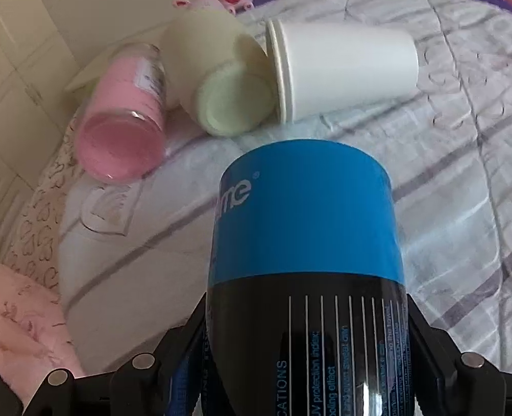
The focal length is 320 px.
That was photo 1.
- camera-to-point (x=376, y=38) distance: 17 centimetres
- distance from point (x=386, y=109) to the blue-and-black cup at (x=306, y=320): 18 centimetres
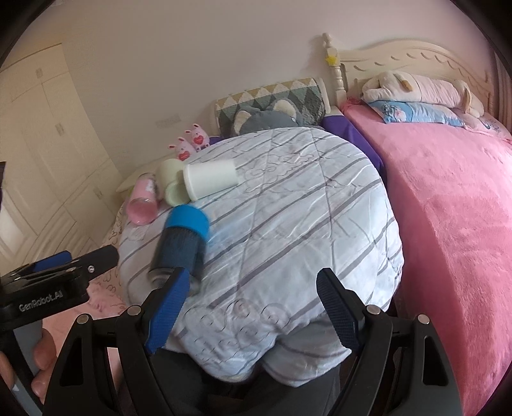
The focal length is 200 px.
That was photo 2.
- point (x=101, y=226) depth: 162 centimetres
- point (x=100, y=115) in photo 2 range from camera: 135 centimetres
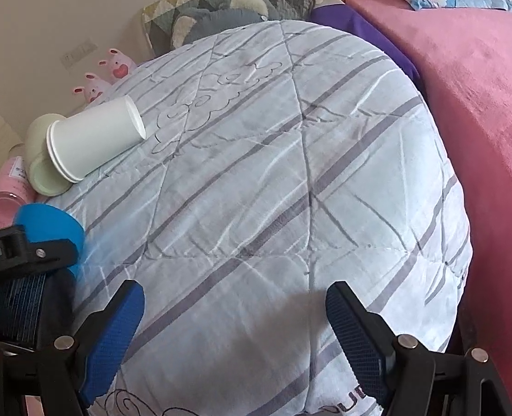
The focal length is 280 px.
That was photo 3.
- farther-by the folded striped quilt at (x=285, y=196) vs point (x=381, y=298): 4 centimetres
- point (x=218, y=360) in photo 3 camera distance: 12 centimetres
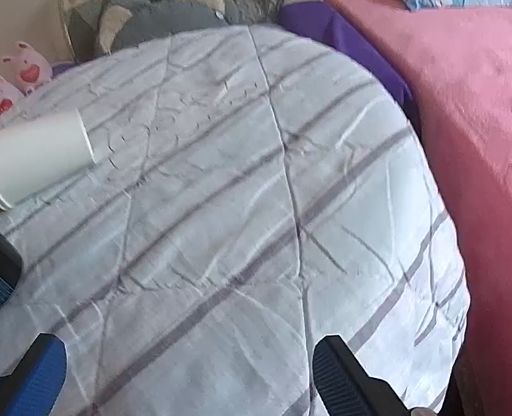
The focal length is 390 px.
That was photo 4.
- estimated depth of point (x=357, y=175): 24 centimetres
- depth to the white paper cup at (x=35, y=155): 27 centimetres
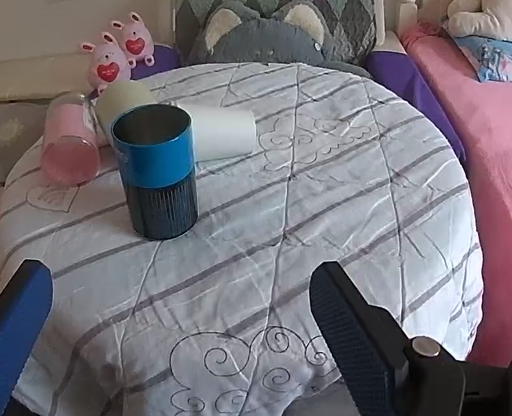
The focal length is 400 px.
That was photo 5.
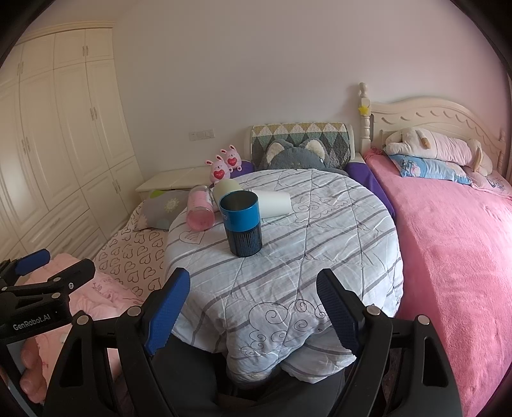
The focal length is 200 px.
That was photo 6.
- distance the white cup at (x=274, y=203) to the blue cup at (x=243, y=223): 14 centimetres
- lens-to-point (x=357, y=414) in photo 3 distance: 12 centimetres
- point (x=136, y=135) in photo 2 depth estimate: 152 centimetres
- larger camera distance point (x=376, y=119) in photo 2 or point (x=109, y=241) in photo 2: point (x=109, y=241) in photo 2
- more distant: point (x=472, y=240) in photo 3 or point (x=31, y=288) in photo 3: point (x=472, y=240) in photo 3
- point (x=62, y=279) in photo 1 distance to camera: 21 centimetres
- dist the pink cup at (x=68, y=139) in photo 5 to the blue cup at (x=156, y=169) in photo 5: 15 centimetres
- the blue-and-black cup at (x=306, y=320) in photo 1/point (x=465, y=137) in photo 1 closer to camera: the blue-and-black cup at (x=306, y=320) in photo 1
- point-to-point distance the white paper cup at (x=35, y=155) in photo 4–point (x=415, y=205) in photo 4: 28 centimetres
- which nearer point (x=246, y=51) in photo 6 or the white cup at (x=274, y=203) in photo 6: the white cup at (x=274, y=203) in photo 6
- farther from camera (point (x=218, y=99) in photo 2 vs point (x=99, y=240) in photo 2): point (x=99, y=240) in photo 2
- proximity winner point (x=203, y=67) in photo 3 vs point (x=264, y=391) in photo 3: point (x=264, y=391) in photo 3
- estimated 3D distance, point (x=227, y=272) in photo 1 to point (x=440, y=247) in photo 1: 11 centimetres
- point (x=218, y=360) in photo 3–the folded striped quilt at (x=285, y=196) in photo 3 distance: 10 centimetres
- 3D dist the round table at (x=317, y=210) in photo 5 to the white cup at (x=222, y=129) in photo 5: 14 centimetres
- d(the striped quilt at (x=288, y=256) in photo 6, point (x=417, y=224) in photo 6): 59 centimetres
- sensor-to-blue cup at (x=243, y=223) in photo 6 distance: 32 centimetres
